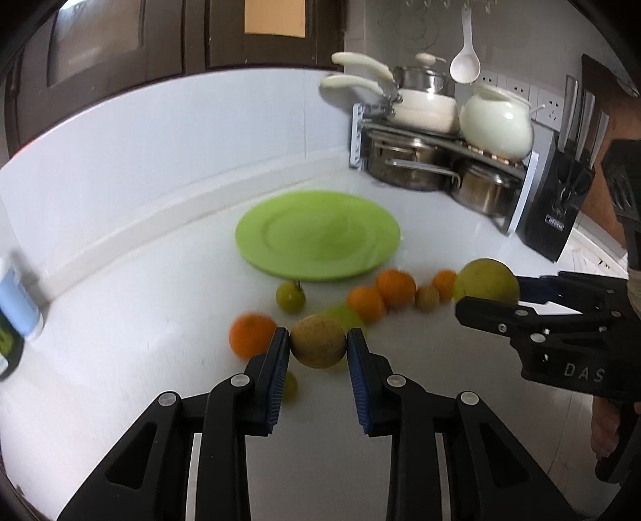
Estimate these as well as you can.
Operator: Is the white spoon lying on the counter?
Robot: No, it's hanging up.
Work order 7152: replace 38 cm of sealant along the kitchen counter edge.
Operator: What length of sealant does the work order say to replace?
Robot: The work order says to replace 38 cm of sealant.
Operator: the spot at <304, 310> vs the small brown round fruit located at <319, 341>, which is further away
Robot: the spot at <304, 310>
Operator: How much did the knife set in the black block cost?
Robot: I can't tell what the knife set cost from a photo.
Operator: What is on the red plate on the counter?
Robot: The plate on the counter is green, not red, and it is empty.
Operator: So how far away from us is the spot at <130, 220> in this picture?
Robot: 11.9 in
